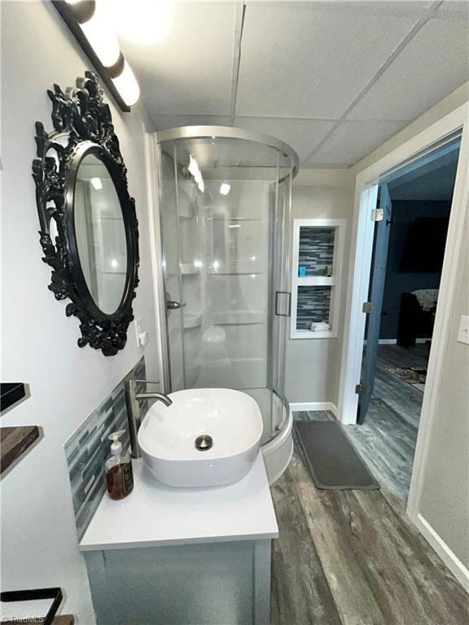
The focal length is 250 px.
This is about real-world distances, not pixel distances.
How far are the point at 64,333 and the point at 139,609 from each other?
3.06 ft

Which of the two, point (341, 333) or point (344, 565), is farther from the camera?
point (341, 333)

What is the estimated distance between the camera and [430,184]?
3600 mm

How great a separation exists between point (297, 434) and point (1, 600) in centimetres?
216

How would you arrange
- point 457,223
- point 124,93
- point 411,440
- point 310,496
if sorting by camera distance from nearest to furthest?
point 124,93 < point 457,223 < point 310,496 < point 411,440

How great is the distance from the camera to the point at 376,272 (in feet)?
7.05

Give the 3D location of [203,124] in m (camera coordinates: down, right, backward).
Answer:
(-1.21, -0.20, -1.62)

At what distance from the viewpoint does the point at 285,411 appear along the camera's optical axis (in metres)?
2.03

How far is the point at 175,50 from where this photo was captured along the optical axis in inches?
40.5

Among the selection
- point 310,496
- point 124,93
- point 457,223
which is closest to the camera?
point 124,93

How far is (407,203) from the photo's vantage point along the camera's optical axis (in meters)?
4.57

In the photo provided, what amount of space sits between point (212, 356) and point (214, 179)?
4.65 ft

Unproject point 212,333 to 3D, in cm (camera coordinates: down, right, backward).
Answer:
(18, -19, -217)

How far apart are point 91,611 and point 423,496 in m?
1.66

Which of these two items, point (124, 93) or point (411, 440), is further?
point (411, 440)

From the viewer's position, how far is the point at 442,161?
101 inches

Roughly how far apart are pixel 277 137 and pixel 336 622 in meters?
2.64

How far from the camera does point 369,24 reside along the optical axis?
36.0 inches

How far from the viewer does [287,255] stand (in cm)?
213

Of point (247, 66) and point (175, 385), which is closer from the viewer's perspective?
point (247, 66)

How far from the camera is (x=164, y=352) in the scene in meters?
1.72

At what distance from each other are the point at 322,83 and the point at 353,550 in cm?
238

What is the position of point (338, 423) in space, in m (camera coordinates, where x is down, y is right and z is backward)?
(1.07, 1.00, -2.43)
